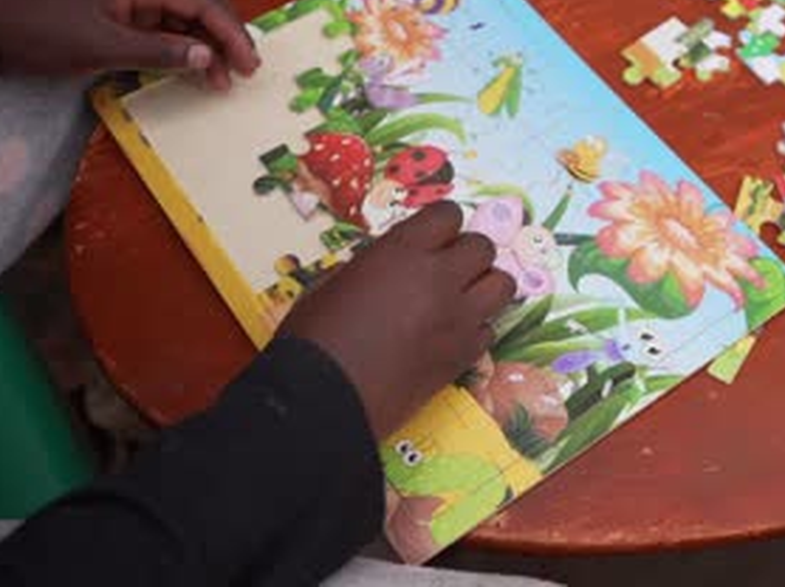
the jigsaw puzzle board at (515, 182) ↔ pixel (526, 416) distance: 9.9 cm
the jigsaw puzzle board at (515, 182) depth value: 65.2 cm
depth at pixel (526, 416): 59.8 cm
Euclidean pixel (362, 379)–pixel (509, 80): 15.4 cm
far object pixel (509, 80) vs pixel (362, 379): pixel (509, 80)
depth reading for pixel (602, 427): 59.9 cm
